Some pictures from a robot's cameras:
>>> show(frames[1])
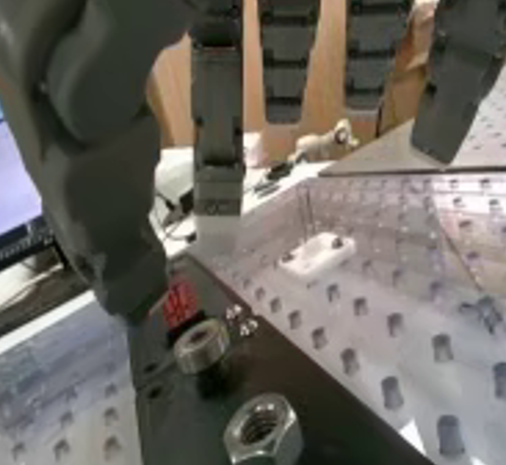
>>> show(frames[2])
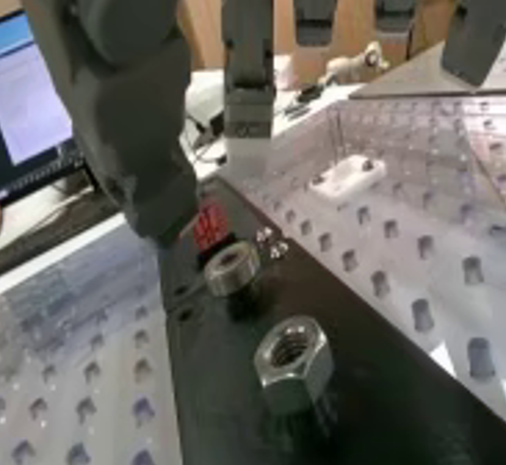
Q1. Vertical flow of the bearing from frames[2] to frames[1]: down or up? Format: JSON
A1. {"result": "down"}

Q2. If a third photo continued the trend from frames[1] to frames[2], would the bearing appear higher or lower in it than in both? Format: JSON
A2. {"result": "higher"}

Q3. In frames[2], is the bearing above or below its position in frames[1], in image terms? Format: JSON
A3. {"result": "above"}

